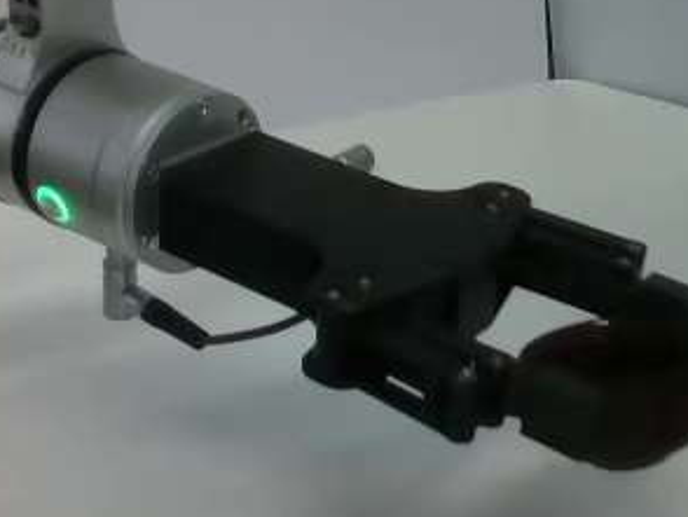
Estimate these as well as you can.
Operator: Relative to the camera, is the surface at (90, 440) nearer than the teacup at (623, 384)? Yes or no?
Robot: no
Operator: How far does the surface at (314, 113) lie from the point of view of this shot? Roughly is fine.
Robot: around 37 inches
Operator: Along the viewing direction, how far away is the surface at (530, 319)? Roughly is fine.
Robot: around 22 inches
